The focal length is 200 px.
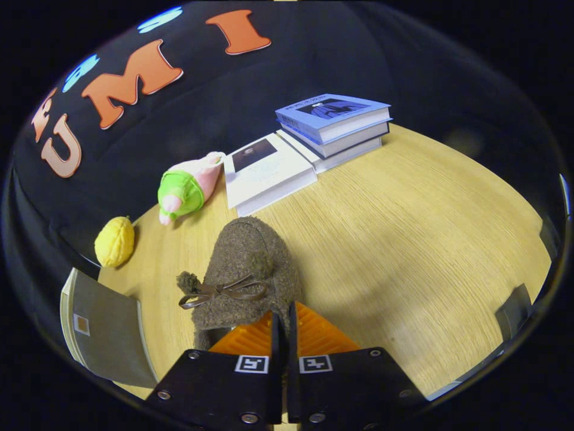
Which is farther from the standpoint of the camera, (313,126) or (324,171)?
(324,171)

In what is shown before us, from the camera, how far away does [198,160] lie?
36.0 cm

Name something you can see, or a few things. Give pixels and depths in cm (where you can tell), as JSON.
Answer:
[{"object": "brown fuzzy slipper-style shoe", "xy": [247, 269]}, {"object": "bench", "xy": [405, 239], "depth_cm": 20.7}]

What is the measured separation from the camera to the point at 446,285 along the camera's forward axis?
0.146 metres

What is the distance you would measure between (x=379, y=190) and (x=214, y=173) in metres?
0.326

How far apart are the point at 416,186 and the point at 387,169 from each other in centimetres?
6.3

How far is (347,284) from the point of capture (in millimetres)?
199

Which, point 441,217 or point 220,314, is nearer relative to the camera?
point 220,314

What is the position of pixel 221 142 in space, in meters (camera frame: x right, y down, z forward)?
(-0.221, -0.285, 0.600)

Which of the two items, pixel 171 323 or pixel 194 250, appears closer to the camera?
pixel 171 323

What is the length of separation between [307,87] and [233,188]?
1.698 ft

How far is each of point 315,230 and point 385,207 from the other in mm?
106

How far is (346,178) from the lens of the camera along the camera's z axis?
31.1 centimetres

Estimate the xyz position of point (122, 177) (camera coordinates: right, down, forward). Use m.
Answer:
(-0.613, -0.173, 0.529)

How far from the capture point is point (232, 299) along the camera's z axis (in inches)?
4.68

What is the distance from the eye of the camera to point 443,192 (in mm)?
224

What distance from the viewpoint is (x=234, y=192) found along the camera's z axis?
340 mm

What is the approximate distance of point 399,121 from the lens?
0.657 metres
